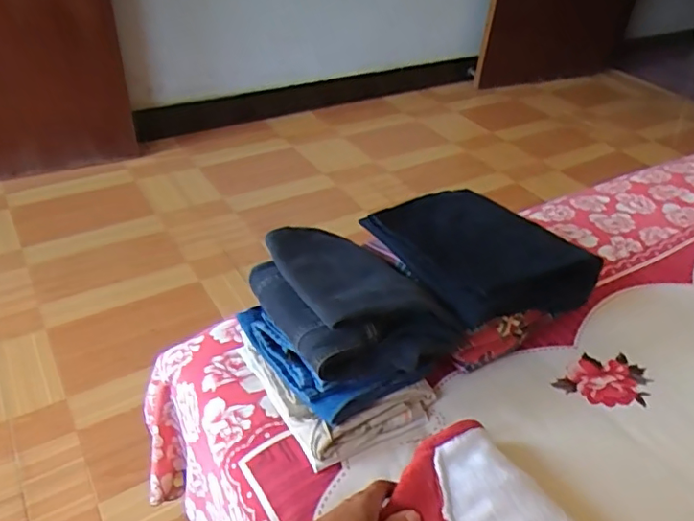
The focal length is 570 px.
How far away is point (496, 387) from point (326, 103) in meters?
1.690

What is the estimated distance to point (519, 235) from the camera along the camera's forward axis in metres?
0.752

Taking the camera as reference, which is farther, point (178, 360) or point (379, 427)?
point (178, 360)

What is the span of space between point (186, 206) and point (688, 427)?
144.5cm

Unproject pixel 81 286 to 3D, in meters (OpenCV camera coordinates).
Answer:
(-0.632, 0.063, 1.347)

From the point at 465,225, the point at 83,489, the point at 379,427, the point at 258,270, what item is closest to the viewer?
the point at 379,427

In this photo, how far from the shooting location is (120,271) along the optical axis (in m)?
1.410

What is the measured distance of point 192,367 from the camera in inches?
27.39

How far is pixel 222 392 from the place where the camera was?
661 millimetres

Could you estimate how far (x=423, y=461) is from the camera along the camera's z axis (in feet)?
1.747

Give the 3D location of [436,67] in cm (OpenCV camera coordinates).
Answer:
(35.5, -76.4, 223.8)

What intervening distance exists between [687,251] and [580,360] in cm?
35.5

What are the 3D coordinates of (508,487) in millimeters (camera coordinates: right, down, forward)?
(147, 206, 513)

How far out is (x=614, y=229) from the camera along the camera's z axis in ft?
3.145

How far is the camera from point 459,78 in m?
2.338

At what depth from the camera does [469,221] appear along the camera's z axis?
778mm

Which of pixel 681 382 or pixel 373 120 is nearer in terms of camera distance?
pixel 681 382

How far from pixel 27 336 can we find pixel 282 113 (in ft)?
4.083

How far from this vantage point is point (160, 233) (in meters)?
1.538

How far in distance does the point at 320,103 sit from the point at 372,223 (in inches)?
60.32

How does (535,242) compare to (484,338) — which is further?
(535,242)

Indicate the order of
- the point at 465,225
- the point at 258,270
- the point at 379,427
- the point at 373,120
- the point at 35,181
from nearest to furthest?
1. the point at 379,427
2. the point at 258,270
3. the point at 465,225
4. the point at 35,181
5. the point at 373,120

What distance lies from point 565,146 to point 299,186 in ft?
3.356
